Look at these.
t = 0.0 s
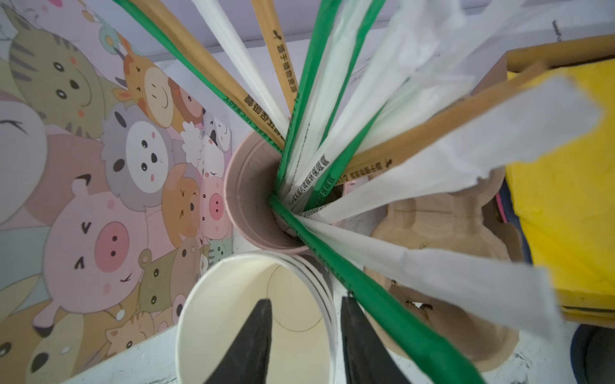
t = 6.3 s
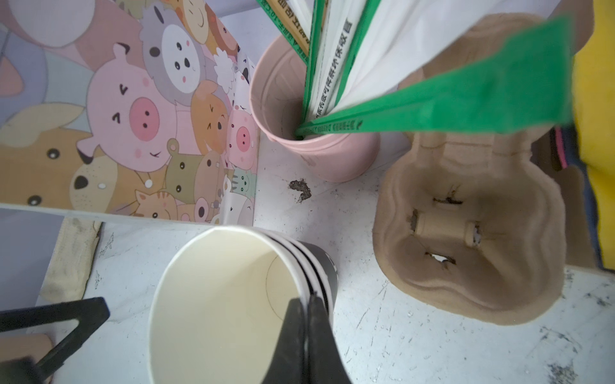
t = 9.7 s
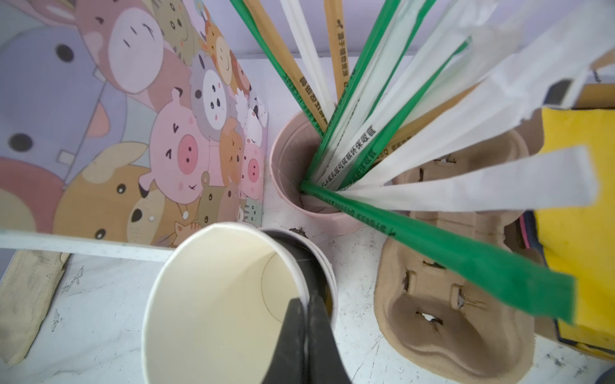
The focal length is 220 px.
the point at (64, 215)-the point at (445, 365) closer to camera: the point at (64, 215)
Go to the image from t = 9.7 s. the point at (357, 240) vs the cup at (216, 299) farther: the point at (357, 240)
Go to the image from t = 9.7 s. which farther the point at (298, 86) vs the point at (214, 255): the point at (298, 86)
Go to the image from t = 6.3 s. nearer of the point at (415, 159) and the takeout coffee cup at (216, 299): the takeout coffee cup at (216, 299)
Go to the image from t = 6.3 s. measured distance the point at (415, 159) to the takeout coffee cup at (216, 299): 17 cm
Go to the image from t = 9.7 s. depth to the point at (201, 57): 18 cm
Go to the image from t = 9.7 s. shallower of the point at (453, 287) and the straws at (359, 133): the straws at (359, 133)
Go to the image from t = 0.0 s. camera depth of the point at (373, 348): 6 cm
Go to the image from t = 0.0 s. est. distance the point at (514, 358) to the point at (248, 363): 27 cm
